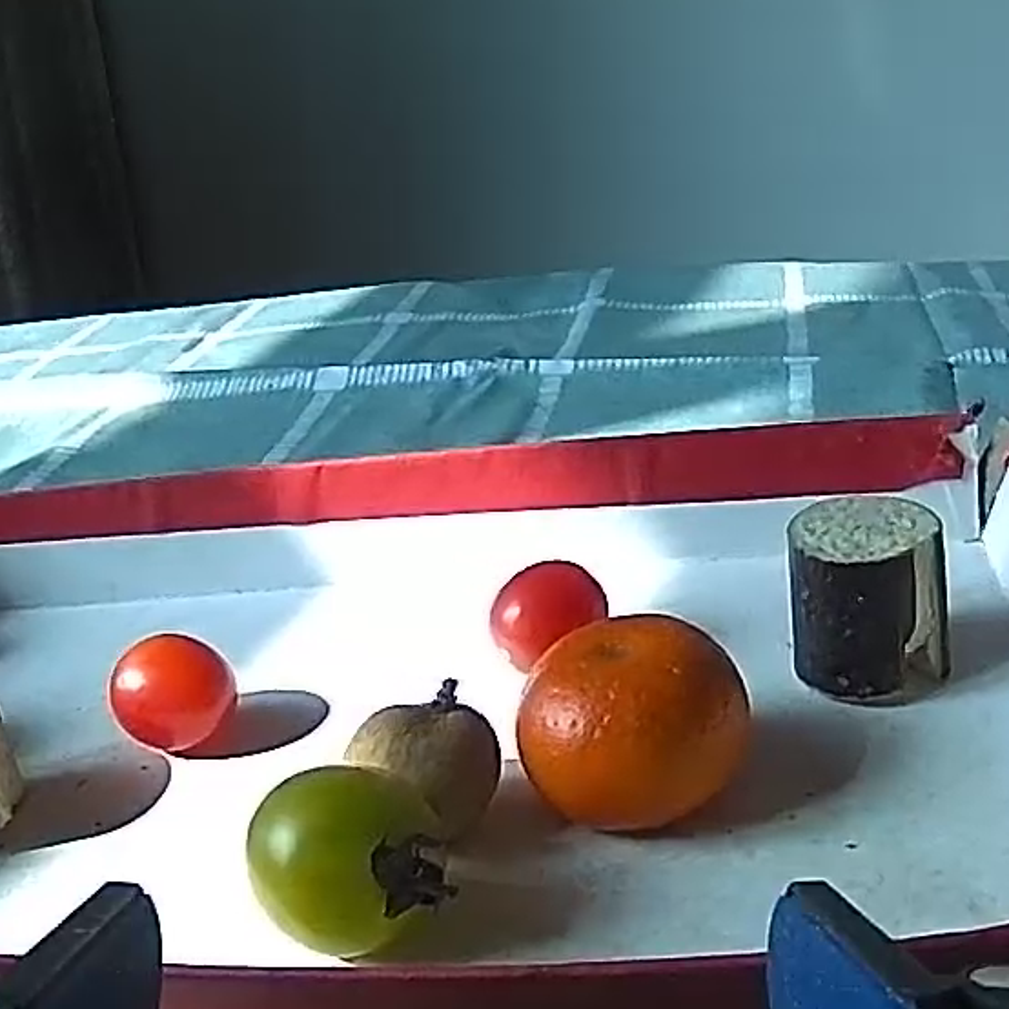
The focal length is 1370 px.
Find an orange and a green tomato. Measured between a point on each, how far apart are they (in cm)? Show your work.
Orange: pixel (638, 720), depth ≈ 24.2 cm
Green tomato: pixel (345, 844), depth ≈ 22.0 cm
Difference in the image plane ≈ 5.4 cm
Depth difference = 24.2 - 22.0 = 2.2 cm
Total distance = sqrt(difference in the image plane^2 + depth difference^2) = sqrt(5.4^2 + 2.2^2) = 5.8 cm
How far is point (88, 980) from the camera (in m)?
0.107
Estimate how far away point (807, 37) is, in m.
1.021
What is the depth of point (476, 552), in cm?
35.2
